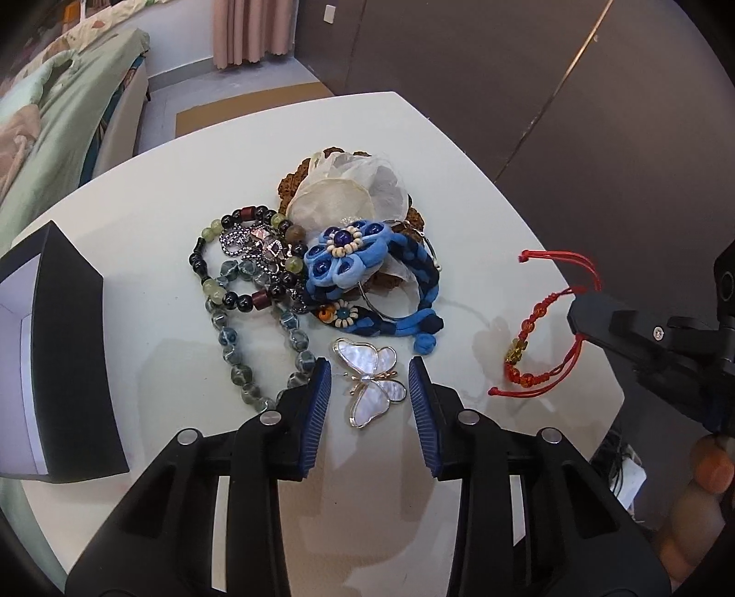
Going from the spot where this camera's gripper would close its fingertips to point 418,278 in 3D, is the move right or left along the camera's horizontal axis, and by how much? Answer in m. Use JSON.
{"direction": "right", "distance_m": 0.026}

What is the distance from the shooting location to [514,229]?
0.188m

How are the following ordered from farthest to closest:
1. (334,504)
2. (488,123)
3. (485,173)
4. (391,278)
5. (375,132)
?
(485,173) → (488,123) → (375,132) → (391,278) → (334,504)

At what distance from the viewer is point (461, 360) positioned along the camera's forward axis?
0.142m

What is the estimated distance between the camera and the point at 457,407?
3.22 inches

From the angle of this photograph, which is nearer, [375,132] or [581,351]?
[581,351]

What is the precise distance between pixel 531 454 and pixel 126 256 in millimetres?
219

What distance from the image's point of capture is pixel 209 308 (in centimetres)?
12.6

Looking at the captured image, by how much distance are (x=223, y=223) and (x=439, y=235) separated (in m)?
0.131

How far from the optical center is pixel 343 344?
13.0 cm

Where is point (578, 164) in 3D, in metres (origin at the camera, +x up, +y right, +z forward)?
(0.242, 0.391, 0.373)

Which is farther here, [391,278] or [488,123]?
[488,123]

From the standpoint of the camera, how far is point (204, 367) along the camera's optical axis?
4.57 inches

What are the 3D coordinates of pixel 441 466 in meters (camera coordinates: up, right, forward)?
(-0.045, 0.019, 0.062)

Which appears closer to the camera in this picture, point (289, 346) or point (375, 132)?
point (289, 346)

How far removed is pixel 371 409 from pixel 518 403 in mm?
86

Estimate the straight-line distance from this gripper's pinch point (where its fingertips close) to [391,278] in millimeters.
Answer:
46

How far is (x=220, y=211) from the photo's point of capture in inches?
6.00

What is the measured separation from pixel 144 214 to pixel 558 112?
0.622m

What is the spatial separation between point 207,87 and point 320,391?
1.551 meters

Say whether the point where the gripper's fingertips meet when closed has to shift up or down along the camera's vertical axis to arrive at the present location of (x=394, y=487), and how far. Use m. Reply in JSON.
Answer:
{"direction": "down", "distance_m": 0.056}

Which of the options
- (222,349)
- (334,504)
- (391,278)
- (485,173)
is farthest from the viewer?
(485,173)

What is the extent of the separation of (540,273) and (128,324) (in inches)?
10.42

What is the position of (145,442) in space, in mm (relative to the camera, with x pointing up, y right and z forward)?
(-73, -109, 92)

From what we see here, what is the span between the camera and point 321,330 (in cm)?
13.5

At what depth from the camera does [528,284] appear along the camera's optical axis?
0.169 meters

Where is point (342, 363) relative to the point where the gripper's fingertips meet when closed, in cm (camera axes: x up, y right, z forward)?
(0.3, -1.2, 0.0)
